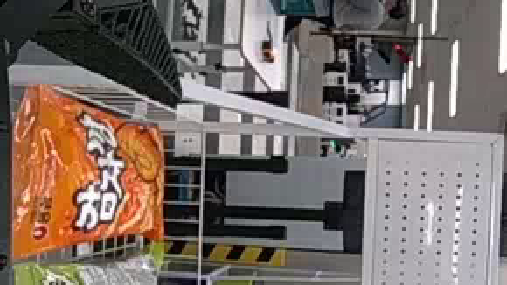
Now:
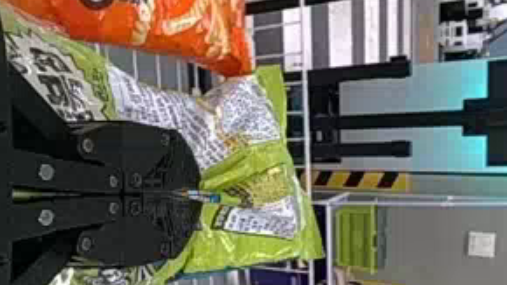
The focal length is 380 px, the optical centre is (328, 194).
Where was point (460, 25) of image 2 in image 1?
[341, 107]
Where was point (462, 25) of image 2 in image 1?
[342, 107]
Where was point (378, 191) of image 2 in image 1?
[257, 265]
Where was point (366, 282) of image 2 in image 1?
out of view
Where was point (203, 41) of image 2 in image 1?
[138, 228]
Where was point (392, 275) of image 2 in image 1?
out of view
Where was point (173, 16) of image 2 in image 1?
[129, 223]
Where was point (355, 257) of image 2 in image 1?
out of view
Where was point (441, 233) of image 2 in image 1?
out of view
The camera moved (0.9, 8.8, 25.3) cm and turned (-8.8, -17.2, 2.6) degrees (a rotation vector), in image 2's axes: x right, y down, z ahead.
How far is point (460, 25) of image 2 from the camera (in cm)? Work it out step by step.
Match in image 1: (341, 107)
Lens distortion: small
Corrected for the turn = (341, 107) rotated by (8.8, 17.2, -2.6) degrees = (458, 32)
Shift in y = 32 − 25 = 7 px, too small to triangulate
Depth ≈ 868.1 cm
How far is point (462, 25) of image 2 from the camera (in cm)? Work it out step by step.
Match in image 1: (342, 107)
Lens distortion: small
Corrected for the turn = (342, 107) rotated by (8.8, 17.2, -2.6) degrees = (459, 32)
Shift in y = 32 − 25 = 7 px, too small to triangulate
Depth ≈ 868.9 cm
